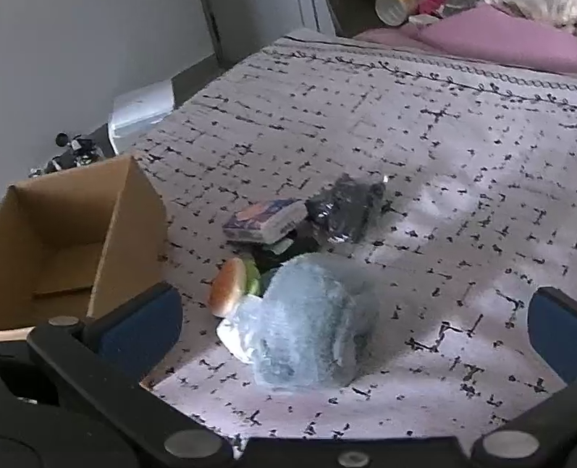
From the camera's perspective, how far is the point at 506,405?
12.44 inches

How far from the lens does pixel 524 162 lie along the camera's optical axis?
1.584 feet

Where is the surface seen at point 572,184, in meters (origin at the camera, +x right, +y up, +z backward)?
(0.259, 0.041, -0.446)

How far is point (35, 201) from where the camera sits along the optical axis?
0.527 metres

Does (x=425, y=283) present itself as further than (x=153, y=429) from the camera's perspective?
Yes

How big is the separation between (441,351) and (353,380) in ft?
0.210

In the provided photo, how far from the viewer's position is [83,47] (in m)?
1.487

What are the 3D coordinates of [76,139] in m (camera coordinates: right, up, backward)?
(-0.614, 0.254, -1.456)

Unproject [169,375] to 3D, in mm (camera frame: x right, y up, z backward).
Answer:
(-98, -117, -427)

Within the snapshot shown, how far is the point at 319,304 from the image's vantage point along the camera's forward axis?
32.5 cm

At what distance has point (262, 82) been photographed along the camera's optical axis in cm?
72.3

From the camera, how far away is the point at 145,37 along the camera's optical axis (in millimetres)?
1636

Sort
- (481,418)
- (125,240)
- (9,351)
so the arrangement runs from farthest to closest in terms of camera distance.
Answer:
(125,240), (481,418), (9,351)

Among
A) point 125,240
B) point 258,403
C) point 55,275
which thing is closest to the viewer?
point 258,403

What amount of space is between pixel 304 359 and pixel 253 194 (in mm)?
277

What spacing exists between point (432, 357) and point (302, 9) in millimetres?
1340

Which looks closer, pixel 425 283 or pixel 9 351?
pixel 9 351

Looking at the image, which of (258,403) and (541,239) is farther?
(541,239)

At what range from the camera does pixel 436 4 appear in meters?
0.842

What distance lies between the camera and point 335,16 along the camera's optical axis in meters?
0.859

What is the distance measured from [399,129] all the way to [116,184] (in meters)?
0.304

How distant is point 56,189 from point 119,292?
174 millimetres

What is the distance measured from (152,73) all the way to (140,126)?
0.329m
